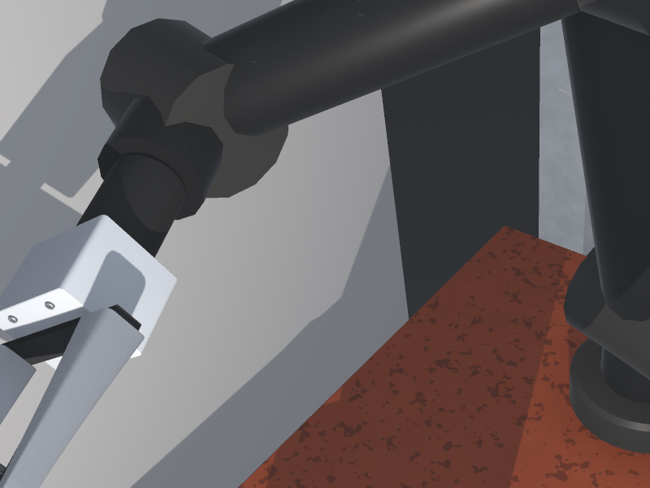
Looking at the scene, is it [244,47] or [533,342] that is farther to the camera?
[533,342]

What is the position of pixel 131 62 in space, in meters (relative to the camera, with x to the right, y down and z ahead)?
(-0.121, -0.114, 0.553)

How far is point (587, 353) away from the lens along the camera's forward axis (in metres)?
0.739

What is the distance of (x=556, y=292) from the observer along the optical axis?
33.44 inches

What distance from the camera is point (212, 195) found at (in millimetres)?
554

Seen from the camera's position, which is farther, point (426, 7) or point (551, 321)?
point (551, 321)

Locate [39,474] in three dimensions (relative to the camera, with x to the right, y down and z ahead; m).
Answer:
(-0.123, 0.099, 0.380)

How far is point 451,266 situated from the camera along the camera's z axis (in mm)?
2010

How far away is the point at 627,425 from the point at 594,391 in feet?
0.127

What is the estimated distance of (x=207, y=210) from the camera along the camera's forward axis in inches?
32.50

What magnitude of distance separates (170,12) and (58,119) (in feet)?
0.425

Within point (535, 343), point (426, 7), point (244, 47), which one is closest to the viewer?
point (426, 7)

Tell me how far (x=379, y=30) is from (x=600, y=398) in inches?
14.81

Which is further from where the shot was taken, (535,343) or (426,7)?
(535,343)

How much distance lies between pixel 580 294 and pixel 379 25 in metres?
0.298

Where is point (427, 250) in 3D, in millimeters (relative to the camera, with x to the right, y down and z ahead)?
(241, 14, 2066)

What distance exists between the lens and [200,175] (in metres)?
0.516

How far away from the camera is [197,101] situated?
1.692ft

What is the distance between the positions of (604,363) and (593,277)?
0.082 m

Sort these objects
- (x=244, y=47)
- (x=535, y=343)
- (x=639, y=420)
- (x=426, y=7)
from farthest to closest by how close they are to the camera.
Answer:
(x=535, y=343) > (x=639, y=420) > (x=244, y=47) > (x=426, y=7)

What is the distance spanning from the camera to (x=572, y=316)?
27.06 inches

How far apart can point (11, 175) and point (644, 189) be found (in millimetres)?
445

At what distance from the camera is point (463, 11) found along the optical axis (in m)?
0.462
